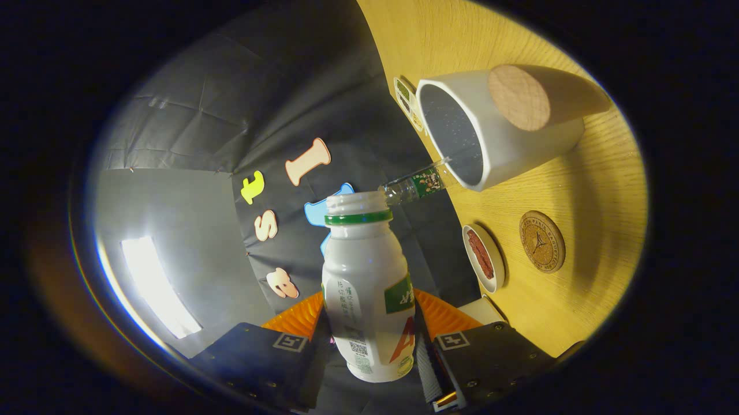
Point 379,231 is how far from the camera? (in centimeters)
9.7 cm.
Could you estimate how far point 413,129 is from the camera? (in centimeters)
73.1 cm.
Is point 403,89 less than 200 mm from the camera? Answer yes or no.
No.
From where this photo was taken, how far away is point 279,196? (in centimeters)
95.1 cm.
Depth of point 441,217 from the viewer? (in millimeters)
722 mm.
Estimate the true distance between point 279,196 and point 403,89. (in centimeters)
87.6 cm.
